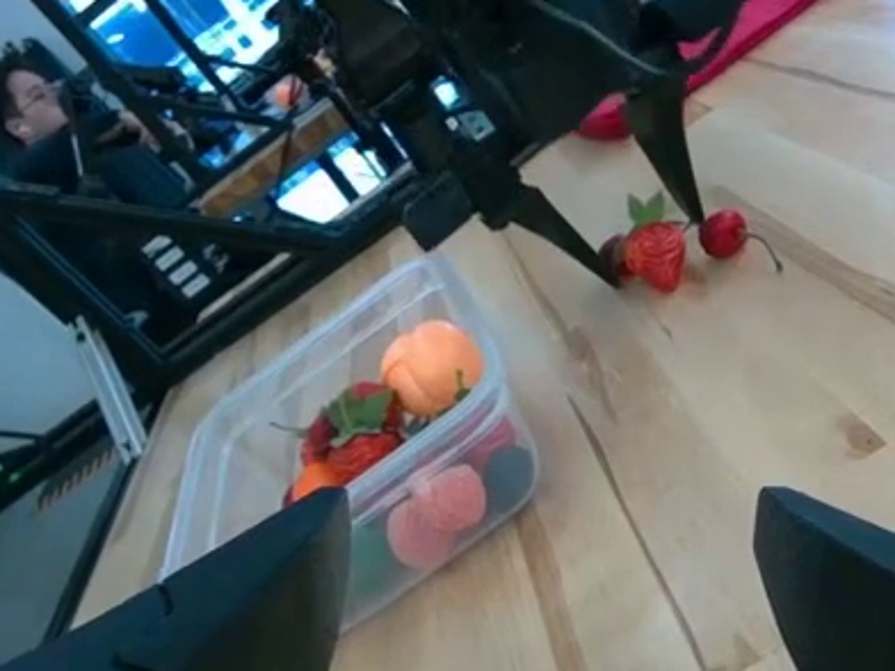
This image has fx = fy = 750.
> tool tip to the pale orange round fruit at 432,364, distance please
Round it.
From the fingertips, the distance to the pale orange round fruit at 432,364 comes to 27 centimetres.
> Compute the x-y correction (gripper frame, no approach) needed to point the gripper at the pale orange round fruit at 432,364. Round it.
Aligning the claw with the pale orange round fruit at 432,364 in gripper coordinates takes 5 centimetres to the left and 6 centimetres down.
